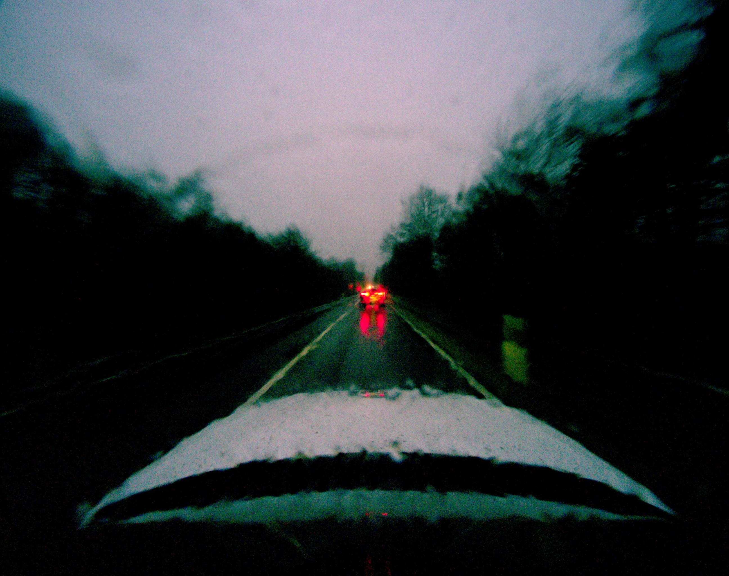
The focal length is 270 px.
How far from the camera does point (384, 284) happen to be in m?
20.1

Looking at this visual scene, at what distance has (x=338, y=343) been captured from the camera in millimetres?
7481

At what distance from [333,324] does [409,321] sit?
340cm

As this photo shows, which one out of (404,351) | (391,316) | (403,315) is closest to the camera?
(404,351)

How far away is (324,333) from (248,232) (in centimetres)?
1916

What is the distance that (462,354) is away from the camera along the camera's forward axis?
20.7 feet

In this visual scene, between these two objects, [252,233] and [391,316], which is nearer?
[391,316]

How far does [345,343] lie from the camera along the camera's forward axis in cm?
762

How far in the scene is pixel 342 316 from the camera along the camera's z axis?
596 inches

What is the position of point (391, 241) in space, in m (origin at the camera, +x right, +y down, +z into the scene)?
(3.37, -6.76, 41.52)

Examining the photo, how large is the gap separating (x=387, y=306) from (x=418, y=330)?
34.2 ft

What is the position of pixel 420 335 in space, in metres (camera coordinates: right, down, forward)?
(1.65, 1.58, 8.83)

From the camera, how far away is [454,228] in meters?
25.8

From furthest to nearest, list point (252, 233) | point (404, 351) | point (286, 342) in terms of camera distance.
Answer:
point (252, 233) → point (286, 342) → point (404, 351)

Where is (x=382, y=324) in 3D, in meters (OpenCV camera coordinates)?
(0.95, 2.72, 19.91)

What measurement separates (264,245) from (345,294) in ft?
76.1

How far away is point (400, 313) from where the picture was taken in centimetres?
1603

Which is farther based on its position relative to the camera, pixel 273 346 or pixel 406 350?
pixel 273 346

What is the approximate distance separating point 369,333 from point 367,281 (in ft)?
12.3

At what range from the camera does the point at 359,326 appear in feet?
65.6

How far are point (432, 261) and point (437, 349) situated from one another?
124 ft

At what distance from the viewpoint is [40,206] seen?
1137cm

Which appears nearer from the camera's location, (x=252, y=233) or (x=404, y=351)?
(x=404, y=351)
